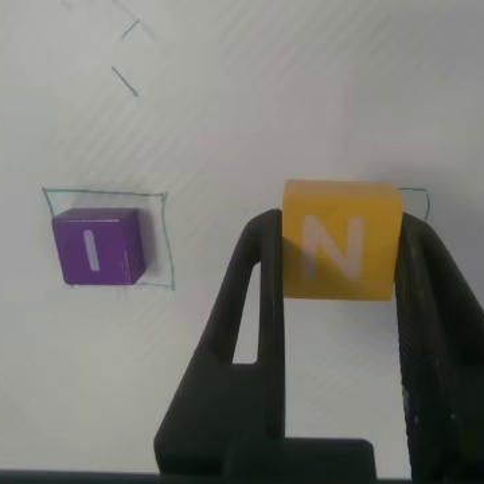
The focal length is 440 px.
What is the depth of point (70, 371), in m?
0.22
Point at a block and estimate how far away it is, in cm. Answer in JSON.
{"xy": [342, 215], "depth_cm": 11.2}
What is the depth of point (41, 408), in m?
0.23
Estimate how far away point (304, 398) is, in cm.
21.6
